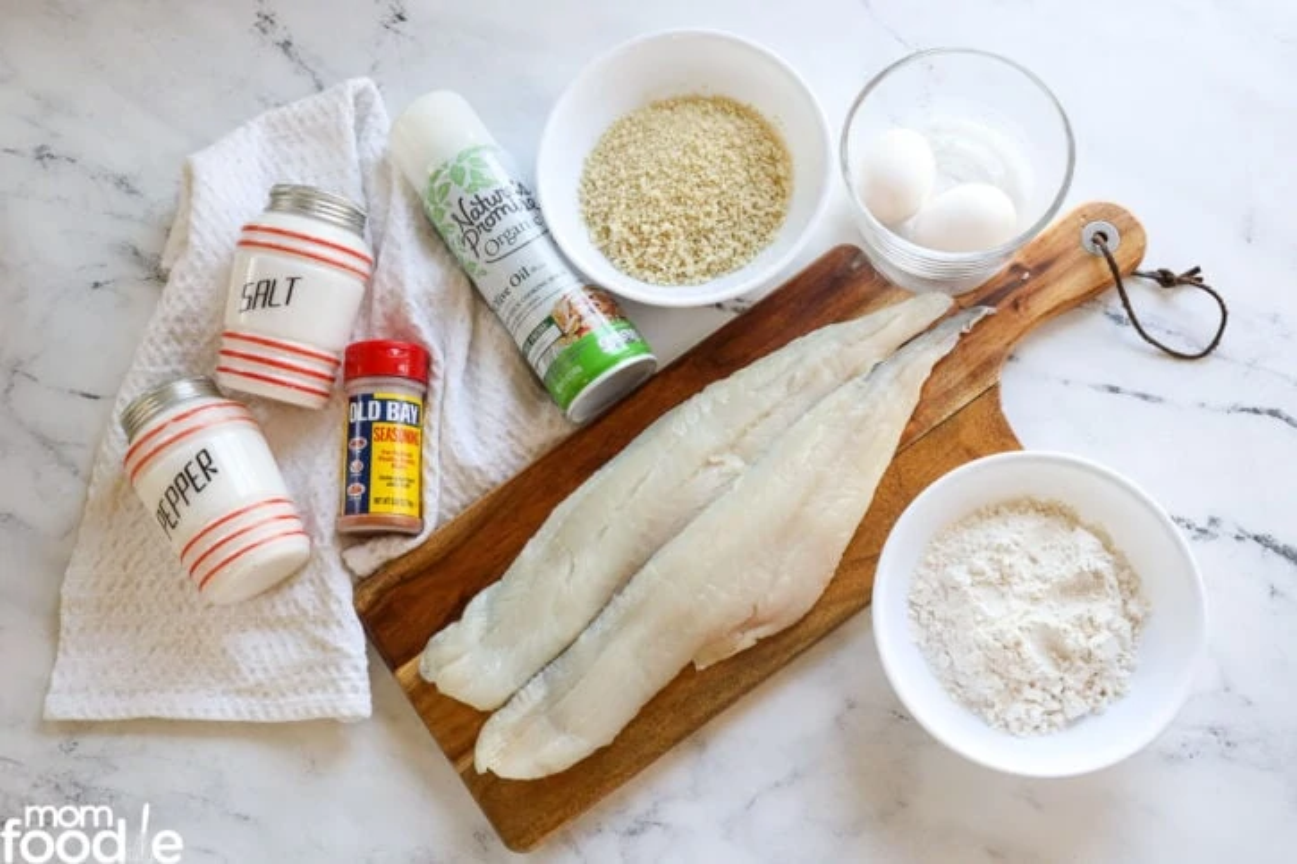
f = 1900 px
Q: the bowl of flour seen at (x=1038, y=614), width
(in mm) Roughly is fine.
A: 168
Q: Guess how far the bowl of breadcrumbs seen at (x=684, y=167) is from the lens. (in mm) Roughly is fine.
A: 1014
Q: How much does the white fish fillet seen at (x=648, y=505) measure along its longest side (mm)? Roughly is fine.
A: 323
Q: how wide the bowl of breadcrumbs seen at (x=684, y=167) is (mm)? Roughly is fine.
A: 158
Q: From this photo, how wide is the white ceramic bowl seen at (x=1127, y=535) (mm)? Roughly is fine.
A: 166
